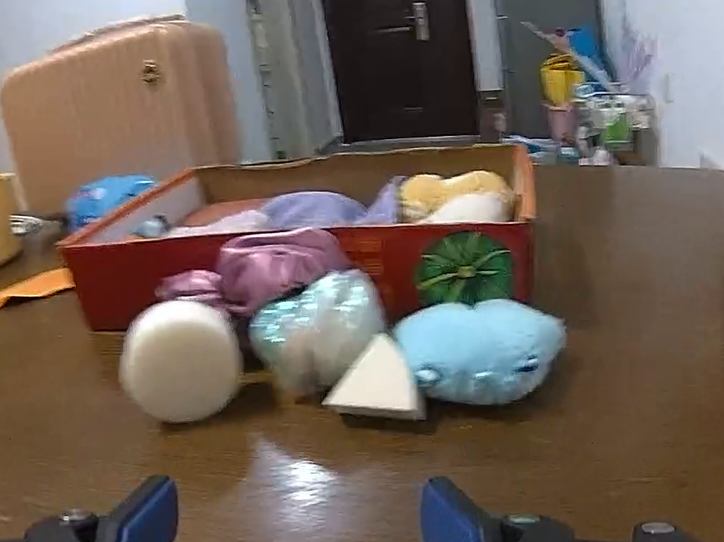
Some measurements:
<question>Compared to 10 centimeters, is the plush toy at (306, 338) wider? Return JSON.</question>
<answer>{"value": false}</answer>
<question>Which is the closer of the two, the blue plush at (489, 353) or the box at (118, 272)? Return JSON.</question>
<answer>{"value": "blue plush"}</answer>
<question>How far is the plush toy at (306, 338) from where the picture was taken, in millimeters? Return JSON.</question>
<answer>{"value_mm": 304}</answer>
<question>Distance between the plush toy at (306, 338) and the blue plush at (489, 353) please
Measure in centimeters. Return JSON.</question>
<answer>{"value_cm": 9.0}</answer>
